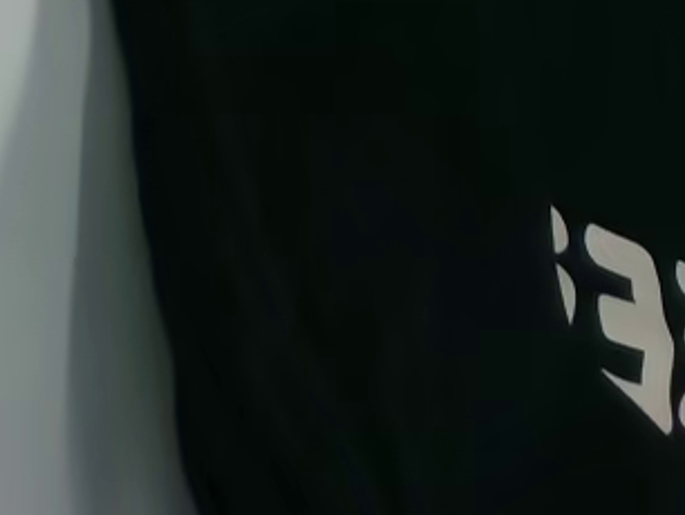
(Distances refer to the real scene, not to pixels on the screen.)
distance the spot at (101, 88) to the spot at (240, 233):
3.8 centimetres
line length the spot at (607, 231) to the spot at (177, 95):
15.4 centimetres
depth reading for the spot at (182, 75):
25.5 centimetres
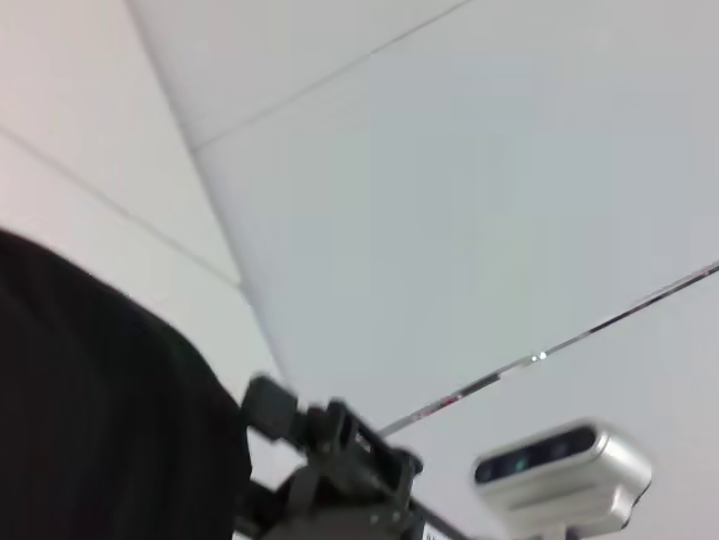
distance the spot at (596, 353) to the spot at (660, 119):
24.3 centimetres
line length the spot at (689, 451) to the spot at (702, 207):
23.2 centimetres
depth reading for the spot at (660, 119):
76.9 centimetres
